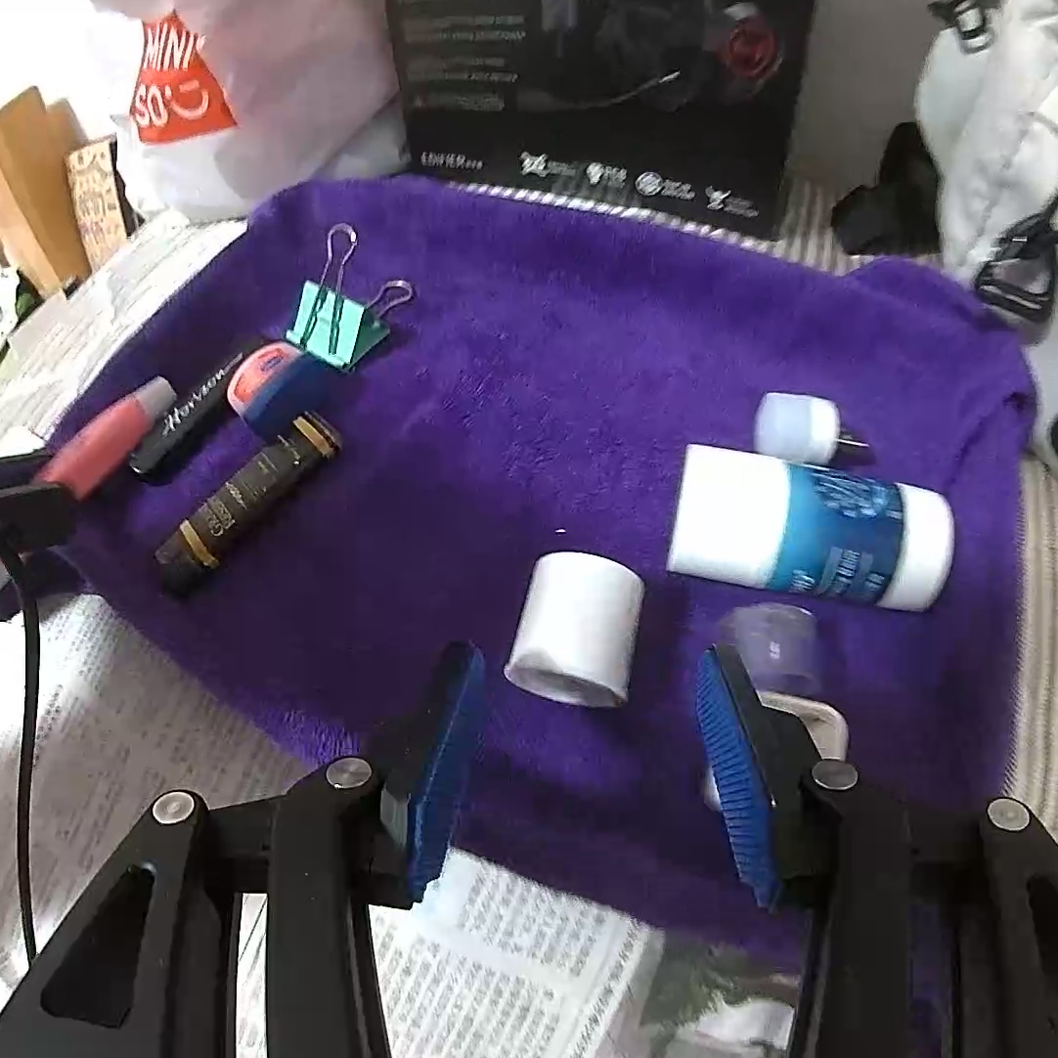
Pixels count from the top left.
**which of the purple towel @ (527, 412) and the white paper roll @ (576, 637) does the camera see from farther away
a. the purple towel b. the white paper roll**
a

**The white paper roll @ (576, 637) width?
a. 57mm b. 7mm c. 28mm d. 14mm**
c

